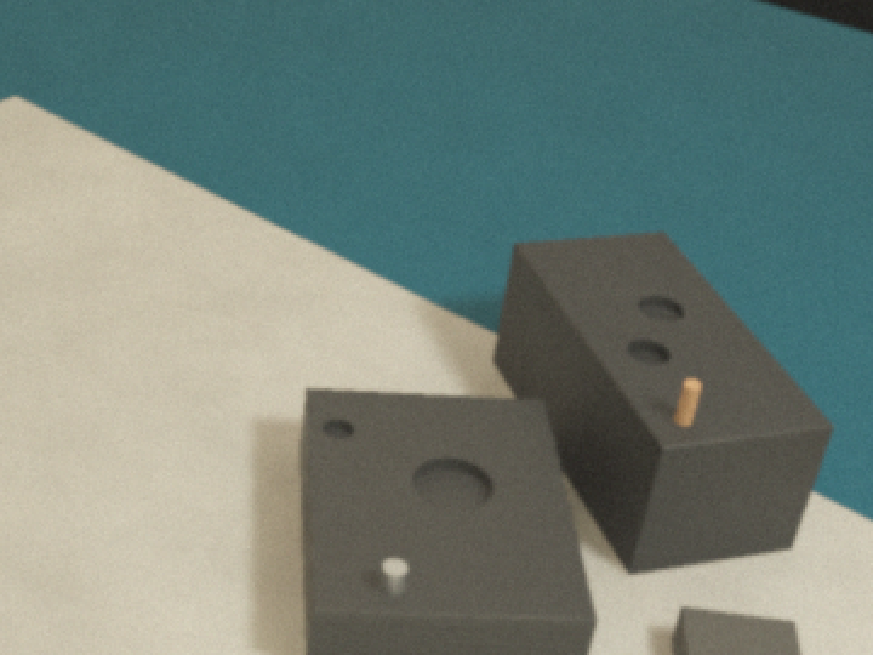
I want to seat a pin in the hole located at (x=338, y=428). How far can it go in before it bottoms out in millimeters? 4 millimetres.
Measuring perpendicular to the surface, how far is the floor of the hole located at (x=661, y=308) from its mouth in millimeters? 4 millimetres.
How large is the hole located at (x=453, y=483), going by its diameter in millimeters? 28 millimetres.
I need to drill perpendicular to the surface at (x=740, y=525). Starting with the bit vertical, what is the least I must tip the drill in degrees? 90 degrees.
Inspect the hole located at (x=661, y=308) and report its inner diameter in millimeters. 18 millimetres.
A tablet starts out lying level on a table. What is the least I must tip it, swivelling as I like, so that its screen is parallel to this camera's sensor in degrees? 57 degrees.
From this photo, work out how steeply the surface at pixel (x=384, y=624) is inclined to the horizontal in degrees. 88 degrees.
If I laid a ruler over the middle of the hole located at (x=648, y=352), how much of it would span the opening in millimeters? 16 millimetres.
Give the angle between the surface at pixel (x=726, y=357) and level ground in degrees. 0 degrees.
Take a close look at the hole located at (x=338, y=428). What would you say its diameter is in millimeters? 11 millimetres.
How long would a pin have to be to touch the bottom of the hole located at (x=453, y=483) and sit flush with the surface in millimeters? 5 millimetres.
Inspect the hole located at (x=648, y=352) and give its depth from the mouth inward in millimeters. 5 millimetres.
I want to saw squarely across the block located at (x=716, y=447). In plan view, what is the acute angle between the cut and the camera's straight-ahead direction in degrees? 70 degrees.
